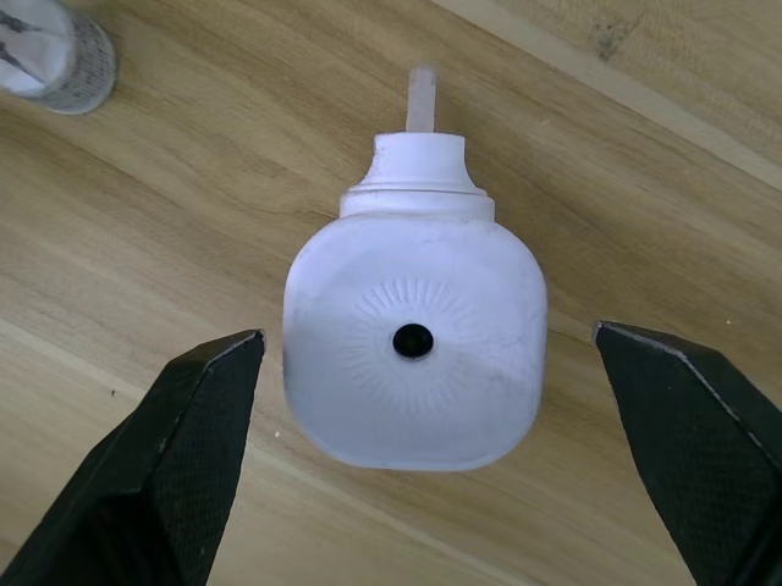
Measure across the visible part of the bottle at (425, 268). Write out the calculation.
Actual span ≈ 4.7 cm
Endpoints: (294, 263), (540, 273)
Span in the image = √((540 − 294)² + (273 − 263)²) = 246 px
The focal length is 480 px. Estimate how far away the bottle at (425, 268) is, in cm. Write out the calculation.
Distance from the camera = focal length × actual span ÷ span in the image = 480 × 4.7 ÷ 246 = 9.2 cm
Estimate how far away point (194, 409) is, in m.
0.068
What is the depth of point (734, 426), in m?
0.062
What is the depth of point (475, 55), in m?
0.122
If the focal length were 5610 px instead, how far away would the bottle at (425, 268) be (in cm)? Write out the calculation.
Distance from the camera = focal length × actual span ÷ span in the image = 5610 × 4.7 ÷ 246 = 107.2 cm
